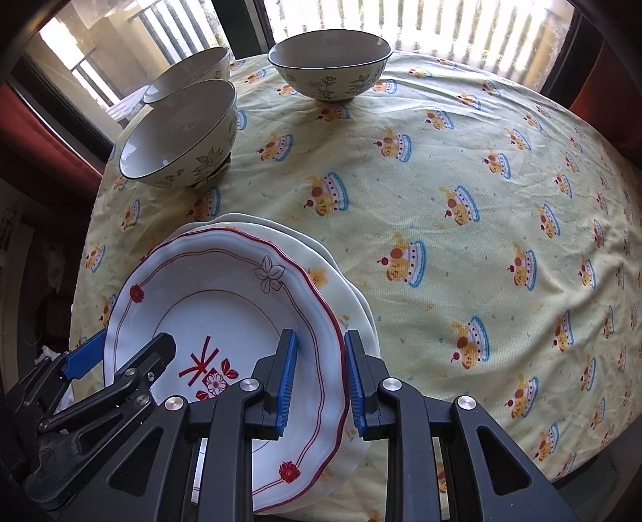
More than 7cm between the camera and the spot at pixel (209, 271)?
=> yes
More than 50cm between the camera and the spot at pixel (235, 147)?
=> no
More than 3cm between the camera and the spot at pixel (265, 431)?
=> yes
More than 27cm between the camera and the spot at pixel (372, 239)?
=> no
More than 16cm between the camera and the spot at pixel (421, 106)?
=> yes
